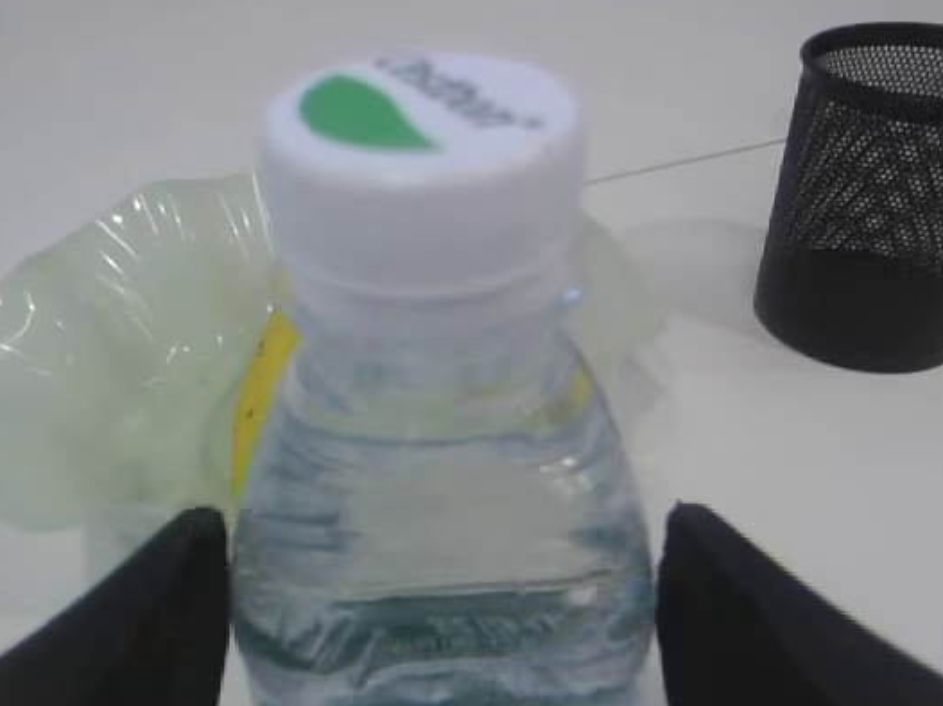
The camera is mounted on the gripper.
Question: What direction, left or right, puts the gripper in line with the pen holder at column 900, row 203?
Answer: right

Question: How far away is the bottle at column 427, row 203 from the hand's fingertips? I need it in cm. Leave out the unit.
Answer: 6.3

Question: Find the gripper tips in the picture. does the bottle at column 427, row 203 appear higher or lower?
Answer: higher

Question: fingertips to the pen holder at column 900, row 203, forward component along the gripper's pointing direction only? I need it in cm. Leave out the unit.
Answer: 19.0

